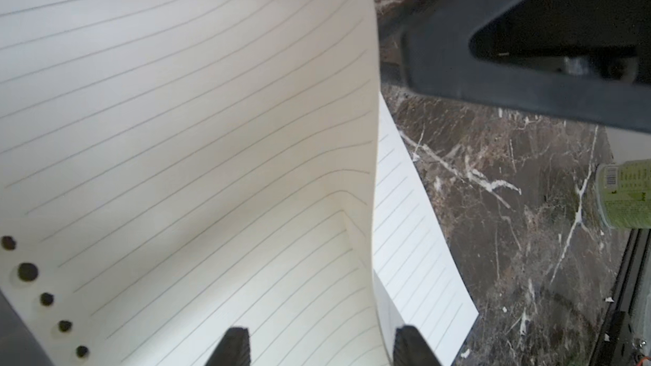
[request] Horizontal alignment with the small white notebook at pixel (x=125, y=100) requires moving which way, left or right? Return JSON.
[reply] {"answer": "left"}
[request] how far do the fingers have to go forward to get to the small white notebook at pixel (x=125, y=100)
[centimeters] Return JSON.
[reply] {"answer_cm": 6.2}
